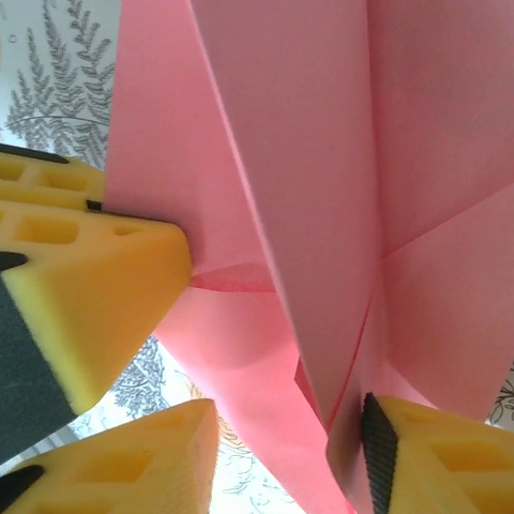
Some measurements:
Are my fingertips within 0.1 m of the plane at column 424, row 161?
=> Yes.
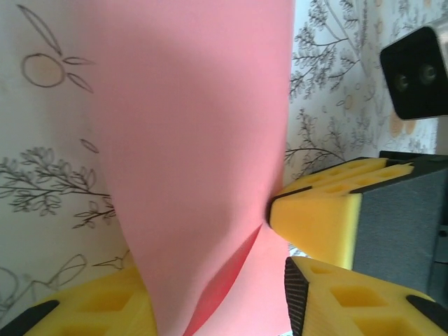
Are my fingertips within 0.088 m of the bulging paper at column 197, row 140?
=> Yes.
